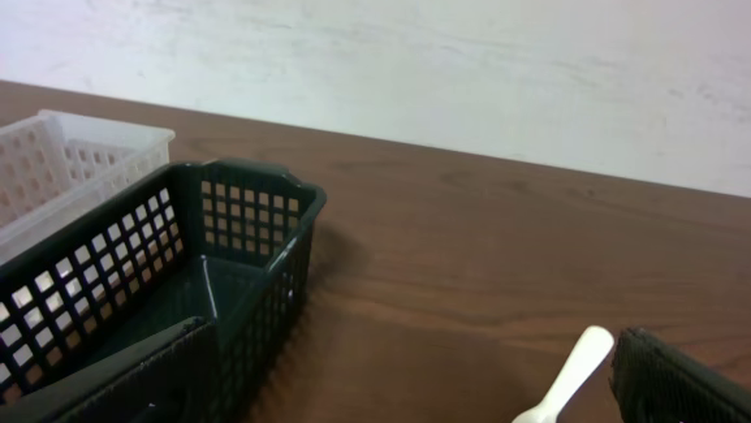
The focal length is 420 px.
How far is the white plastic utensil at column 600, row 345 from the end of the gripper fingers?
About 28.3 centimeters from the white plastic utensil at column 600, row 345.
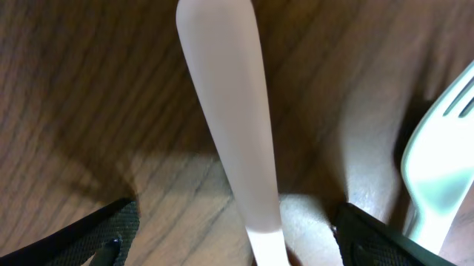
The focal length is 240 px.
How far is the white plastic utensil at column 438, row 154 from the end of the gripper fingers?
About 7.5 centimeters from the white plastic utensil at column 438, row 154.
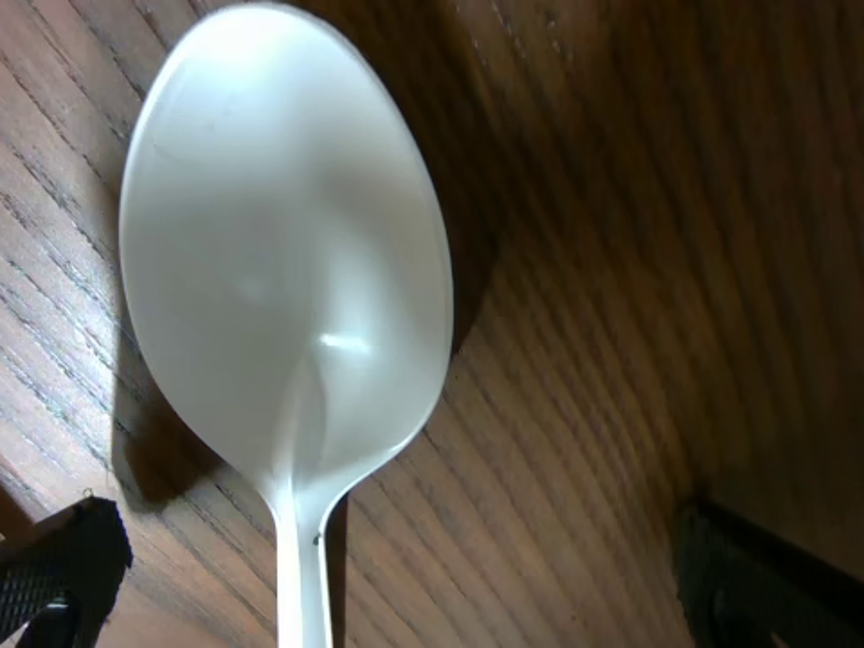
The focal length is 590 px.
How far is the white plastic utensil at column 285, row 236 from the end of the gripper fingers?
About 5.4 centimeters from the white plastic utensil at column 285, row 236.
